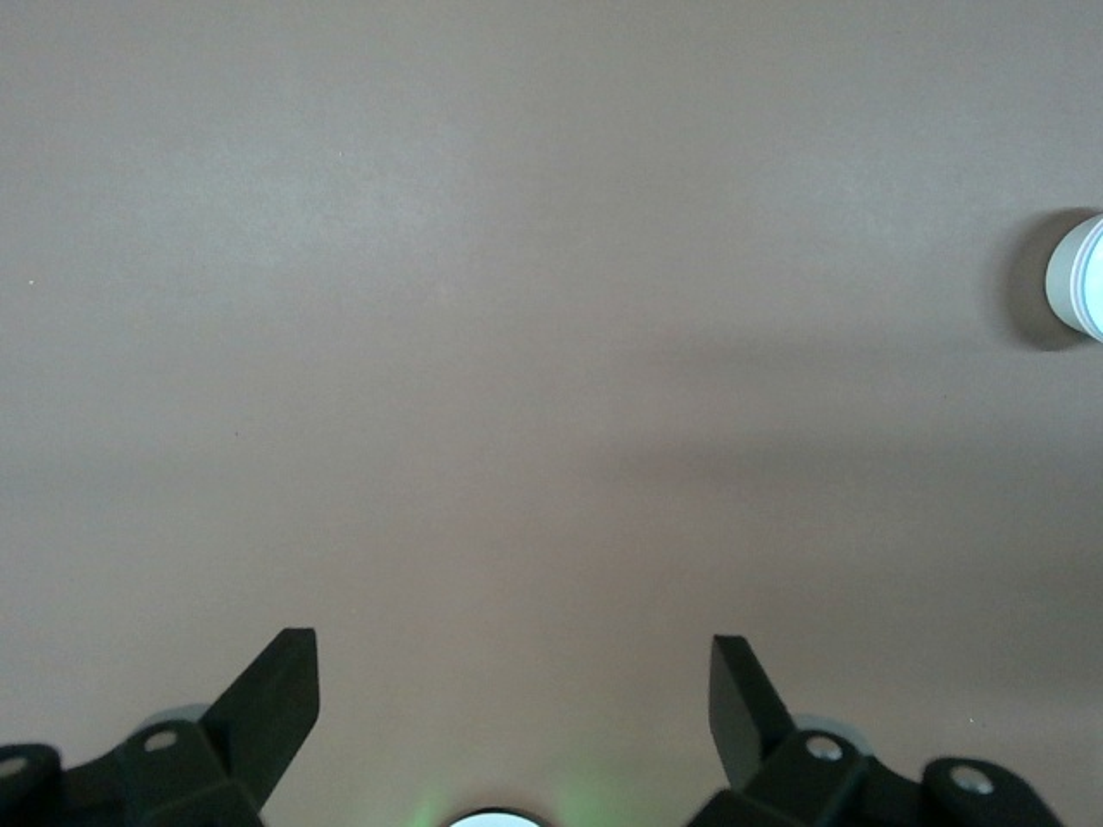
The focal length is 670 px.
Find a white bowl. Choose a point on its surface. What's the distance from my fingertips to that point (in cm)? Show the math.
Where the fingertips would meet: pixel (514, 673), depth ~ 16.4 cm
White bowl: pixel (1074, 276), depth ~ 51.8 cm
Ahead = object depth - fingertip depth = 51.8 - 16.4 = 35.4 cm
Right of the fingertips ~ 41.5 cm
Down from the fingertips ~ -17.5 cm
Total distance = sqrt(ahead**2 + right**2 + down**2) = sqrt(35.4**2 + 41.5**2 + (-17.5)**2) = 57.3 cm
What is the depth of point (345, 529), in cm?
60.5
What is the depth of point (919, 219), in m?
0.555
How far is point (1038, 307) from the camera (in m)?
0.570
